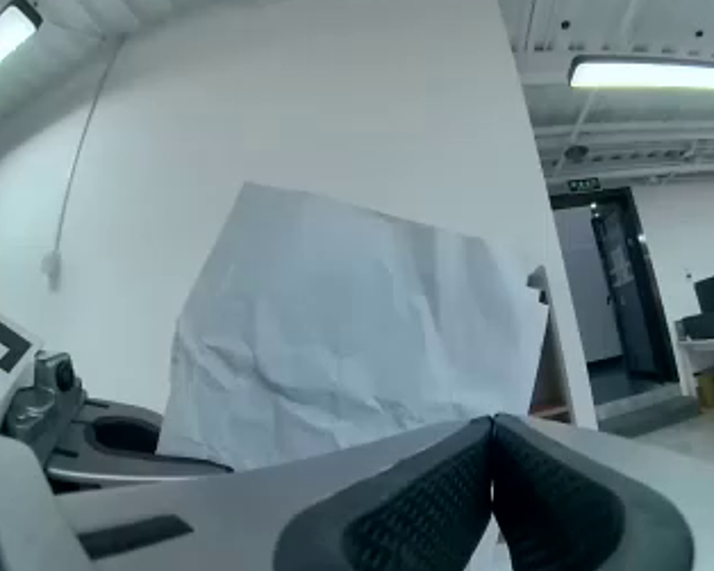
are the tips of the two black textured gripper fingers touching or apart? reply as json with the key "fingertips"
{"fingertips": "touching"}
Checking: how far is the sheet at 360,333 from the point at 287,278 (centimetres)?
Roughly 5.7 centimeters
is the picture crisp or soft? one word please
soft
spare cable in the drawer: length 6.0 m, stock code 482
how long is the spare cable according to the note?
6.0 m
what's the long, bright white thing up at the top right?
a ceiling light
